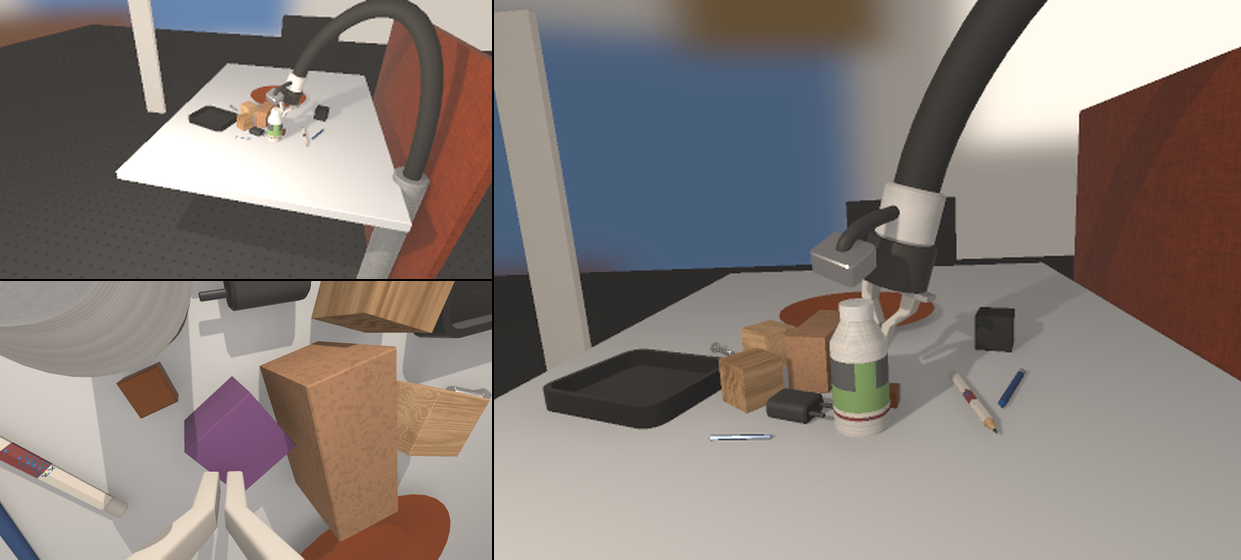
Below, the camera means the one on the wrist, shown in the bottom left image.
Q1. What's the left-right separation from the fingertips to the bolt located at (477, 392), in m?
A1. right 0.224 m

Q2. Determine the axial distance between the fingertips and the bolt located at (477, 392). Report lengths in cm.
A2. 9.7 cm

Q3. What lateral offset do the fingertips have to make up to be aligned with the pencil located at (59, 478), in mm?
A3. left 97 mm

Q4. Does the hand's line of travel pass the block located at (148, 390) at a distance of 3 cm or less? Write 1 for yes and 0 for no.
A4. 0

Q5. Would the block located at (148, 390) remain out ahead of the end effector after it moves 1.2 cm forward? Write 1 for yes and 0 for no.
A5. 1

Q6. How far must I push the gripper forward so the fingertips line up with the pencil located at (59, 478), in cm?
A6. 1.5 cm

